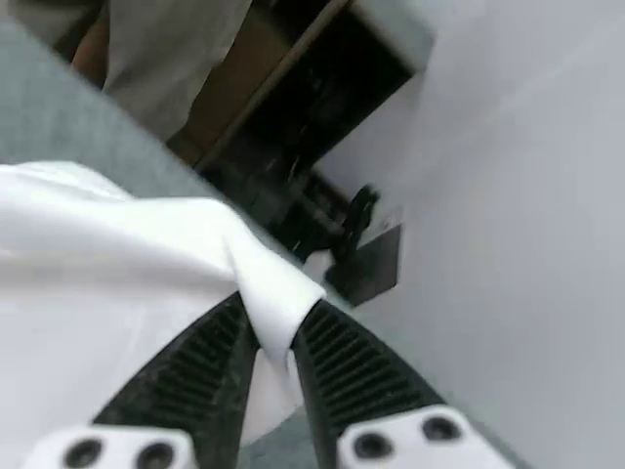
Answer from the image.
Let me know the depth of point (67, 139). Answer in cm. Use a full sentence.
Measured from the camera, point (67, 139) is 34 centimeters away.
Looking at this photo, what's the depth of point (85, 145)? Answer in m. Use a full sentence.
The camera is separated from point (85, 145) by 0.35 meters.
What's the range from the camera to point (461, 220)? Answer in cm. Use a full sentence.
Point (461, 220) sits 95 centimeters from the camera.
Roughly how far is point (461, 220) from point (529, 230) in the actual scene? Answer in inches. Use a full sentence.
From point (461, 220) to point (529, 230) it is 7 inches.
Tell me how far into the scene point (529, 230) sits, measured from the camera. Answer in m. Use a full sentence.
From where the picture was taken, point (529, 230) is about 0.80 meters away.
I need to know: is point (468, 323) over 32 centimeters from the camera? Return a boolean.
true
